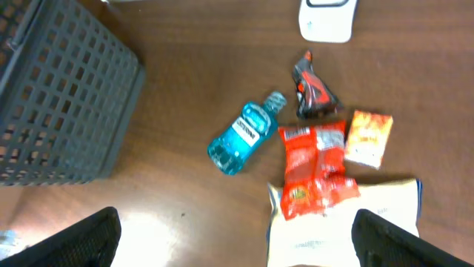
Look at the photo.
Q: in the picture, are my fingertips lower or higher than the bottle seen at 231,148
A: lower
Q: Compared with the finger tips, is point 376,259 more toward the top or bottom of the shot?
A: bottom
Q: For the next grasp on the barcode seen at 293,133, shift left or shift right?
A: right
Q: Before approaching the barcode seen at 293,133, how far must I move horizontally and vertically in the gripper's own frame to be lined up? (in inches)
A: right by 3.8 inches, down by 3.9 inches
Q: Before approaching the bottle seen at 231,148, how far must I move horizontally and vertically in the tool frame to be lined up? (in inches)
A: left by 0.3 inches, down by 5.5 inches
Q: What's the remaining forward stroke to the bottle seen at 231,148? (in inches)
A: 12.5 inches
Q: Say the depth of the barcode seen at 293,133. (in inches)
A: 15.9 inches
